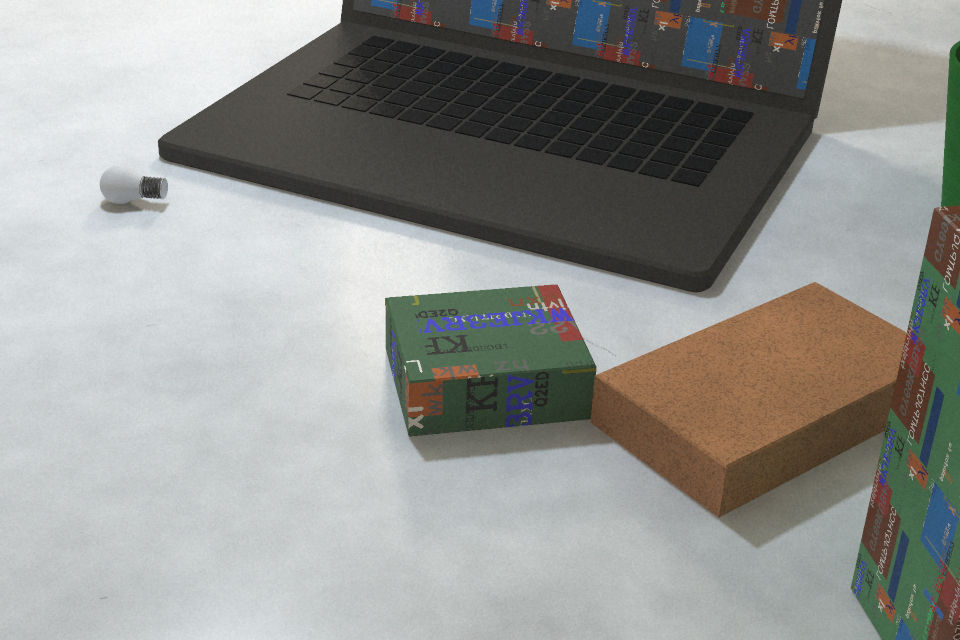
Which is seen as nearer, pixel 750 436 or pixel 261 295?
pixel 750 436

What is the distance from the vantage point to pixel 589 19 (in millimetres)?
931

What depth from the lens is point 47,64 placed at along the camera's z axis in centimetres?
95.2

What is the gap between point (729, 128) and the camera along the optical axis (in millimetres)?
867

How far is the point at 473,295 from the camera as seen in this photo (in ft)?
2.180

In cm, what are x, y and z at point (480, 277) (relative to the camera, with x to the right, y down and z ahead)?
(0.0, -2.1, 73.5)

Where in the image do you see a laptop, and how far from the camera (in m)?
(539,122), 0.866 m

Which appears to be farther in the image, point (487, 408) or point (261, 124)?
point (261, 124)

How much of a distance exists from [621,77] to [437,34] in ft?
0.434

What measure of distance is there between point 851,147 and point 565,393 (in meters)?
0.346

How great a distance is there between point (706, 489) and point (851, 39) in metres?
0.554

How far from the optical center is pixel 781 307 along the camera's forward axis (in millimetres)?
668

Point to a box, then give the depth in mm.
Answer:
(487,359), 620 mm

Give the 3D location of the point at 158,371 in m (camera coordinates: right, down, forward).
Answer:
(-0.145, 0.023, 0.656)

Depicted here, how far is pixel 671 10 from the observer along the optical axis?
90.9cm

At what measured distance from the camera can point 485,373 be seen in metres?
0.611

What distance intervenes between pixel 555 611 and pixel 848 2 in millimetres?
709

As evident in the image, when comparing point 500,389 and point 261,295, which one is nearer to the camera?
point 500,389

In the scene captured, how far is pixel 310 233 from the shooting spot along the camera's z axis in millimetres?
769
